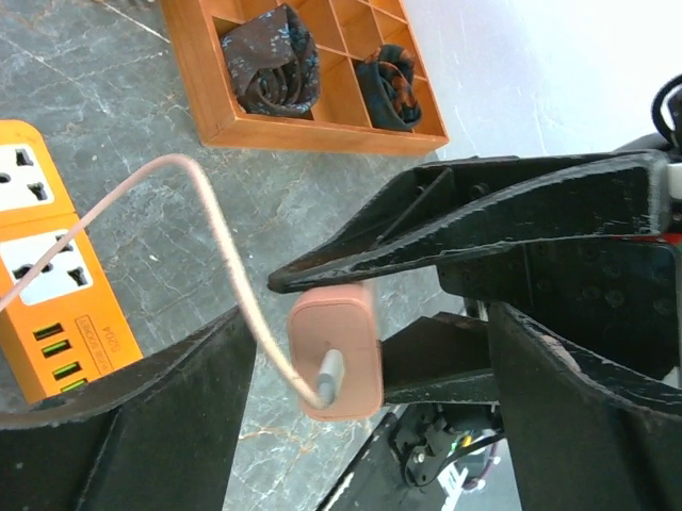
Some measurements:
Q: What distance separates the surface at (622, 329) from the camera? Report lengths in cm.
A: 14.4 cm.
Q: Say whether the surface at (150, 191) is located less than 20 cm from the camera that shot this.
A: No.
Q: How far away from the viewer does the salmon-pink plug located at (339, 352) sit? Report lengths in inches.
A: 5.6 in.
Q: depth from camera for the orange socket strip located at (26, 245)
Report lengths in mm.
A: 244 mm.
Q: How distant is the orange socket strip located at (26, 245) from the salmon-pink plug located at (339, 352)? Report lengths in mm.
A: 191 mm.
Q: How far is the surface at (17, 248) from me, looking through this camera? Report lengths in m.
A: 0.241 m.
